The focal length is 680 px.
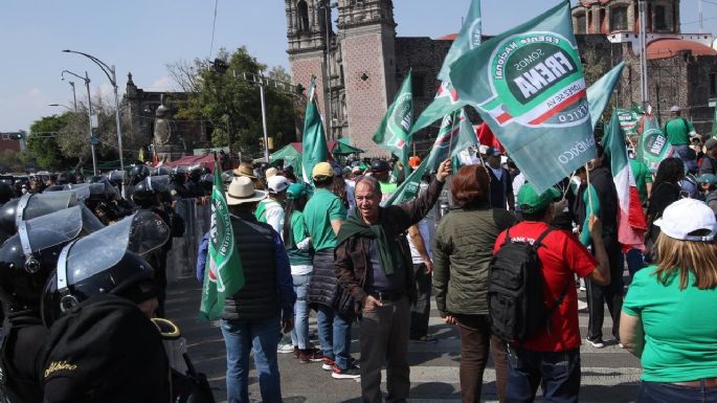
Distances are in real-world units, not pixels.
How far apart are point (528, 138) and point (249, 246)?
2102mm

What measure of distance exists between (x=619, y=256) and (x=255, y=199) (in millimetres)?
3835

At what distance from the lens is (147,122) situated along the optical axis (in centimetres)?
6794

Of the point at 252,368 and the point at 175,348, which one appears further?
the point at 252,368

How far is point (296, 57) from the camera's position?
59375 millimetres

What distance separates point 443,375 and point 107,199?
18.2ft

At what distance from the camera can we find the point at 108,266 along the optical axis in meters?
2.31

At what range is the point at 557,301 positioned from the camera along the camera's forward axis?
12.9 feet

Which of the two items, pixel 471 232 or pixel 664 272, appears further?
pixel 471 232

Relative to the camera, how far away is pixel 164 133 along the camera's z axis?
90.4ft

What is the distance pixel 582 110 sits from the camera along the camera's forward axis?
4406mm

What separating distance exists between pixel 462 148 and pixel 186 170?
15.0 meters

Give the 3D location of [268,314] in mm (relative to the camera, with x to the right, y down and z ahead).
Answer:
(-652, 819, 4906)

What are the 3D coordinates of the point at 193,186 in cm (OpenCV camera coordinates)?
(-341, -30, 1397)

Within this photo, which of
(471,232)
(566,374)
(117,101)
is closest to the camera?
(566,374)

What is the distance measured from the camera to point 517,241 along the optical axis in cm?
400

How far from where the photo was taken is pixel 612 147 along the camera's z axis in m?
5.68

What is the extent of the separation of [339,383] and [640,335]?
11.3ft

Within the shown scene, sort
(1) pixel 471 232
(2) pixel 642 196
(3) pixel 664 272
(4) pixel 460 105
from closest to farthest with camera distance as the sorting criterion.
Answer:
(3) pixel 664 272
(1) pixel 471 232
(4) pixel 460 105
(2) pixel 642 196

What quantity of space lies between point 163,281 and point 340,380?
193 centimetres

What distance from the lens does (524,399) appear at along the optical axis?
4020mm

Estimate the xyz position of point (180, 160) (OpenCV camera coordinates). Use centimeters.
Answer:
(-781, -179, 2970)

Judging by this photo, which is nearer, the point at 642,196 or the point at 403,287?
the point at 403,287
